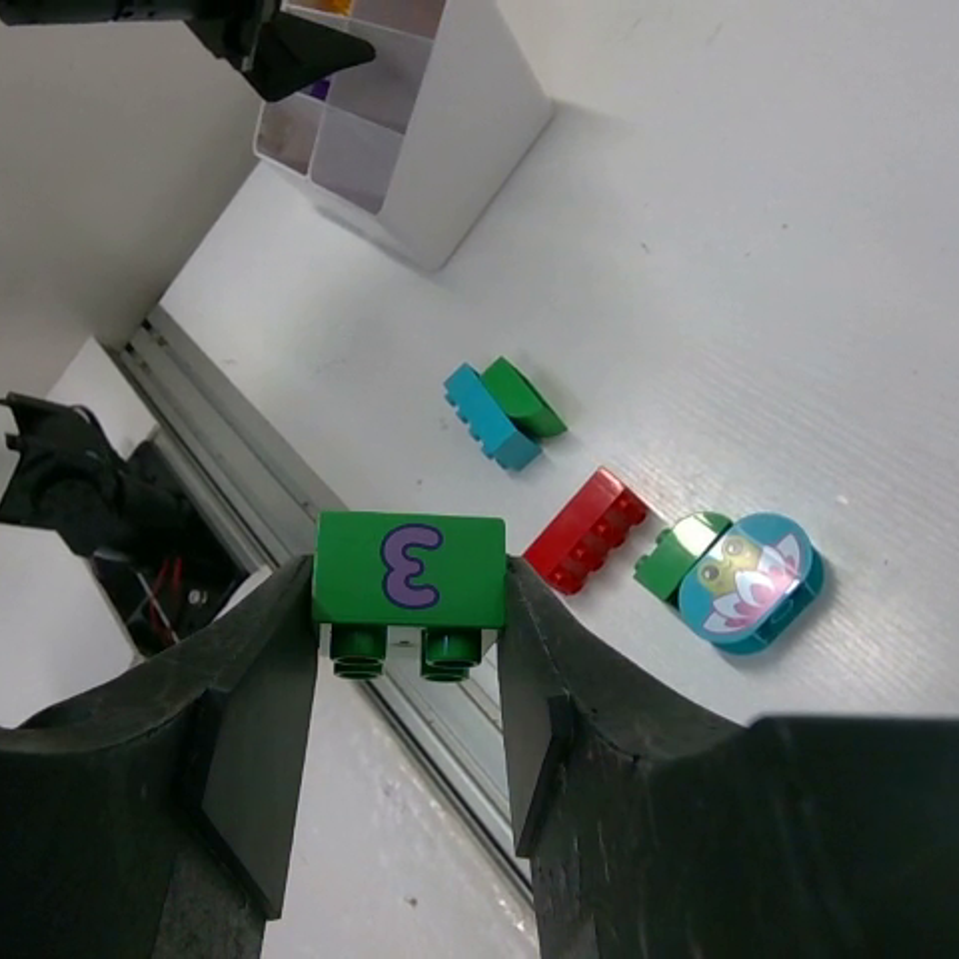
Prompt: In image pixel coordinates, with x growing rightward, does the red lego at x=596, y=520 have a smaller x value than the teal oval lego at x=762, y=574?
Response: Yes

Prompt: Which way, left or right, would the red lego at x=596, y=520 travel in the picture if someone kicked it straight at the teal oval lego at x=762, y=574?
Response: Right

